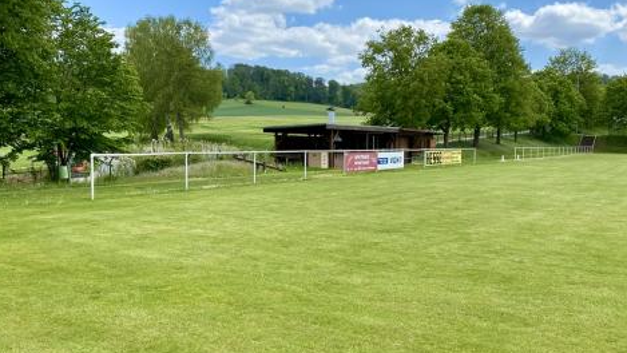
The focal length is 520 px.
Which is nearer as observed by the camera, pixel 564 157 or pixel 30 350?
pixel 30 350

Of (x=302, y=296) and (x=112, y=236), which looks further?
(x=112, y=236)

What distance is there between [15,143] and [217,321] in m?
19.2

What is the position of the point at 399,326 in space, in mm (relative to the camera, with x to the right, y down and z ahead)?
(682, 1196, 4176)

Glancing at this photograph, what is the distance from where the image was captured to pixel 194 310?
452cm

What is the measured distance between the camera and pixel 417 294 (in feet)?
16.5

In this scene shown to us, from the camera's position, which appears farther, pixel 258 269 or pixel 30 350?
pixel 258 269

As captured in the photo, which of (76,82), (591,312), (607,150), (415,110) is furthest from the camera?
(607,150)

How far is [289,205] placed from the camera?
1200 cm

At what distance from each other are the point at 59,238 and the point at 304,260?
380 cm

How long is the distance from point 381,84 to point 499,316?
47.2 metres

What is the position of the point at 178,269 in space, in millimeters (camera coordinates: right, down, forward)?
(-1527, 1051, 5978)

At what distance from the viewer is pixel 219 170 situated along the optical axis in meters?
23.5

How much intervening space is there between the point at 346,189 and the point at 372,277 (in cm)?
1061

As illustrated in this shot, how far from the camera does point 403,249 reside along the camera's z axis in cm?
720

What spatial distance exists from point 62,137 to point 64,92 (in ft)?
5.98

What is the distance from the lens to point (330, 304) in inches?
186

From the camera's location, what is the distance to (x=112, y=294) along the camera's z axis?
4.98 meters

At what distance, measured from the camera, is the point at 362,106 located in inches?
2023

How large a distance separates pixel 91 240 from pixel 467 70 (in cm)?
4584

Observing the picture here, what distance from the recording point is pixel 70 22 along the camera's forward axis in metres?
23.5

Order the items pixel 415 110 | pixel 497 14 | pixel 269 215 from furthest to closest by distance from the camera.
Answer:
1. pixel 497 14
2. pixel 415 110
3. pixel 269 215

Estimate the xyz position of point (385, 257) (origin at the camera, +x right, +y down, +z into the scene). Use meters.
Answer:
(0.93, 1.03, 6.71)
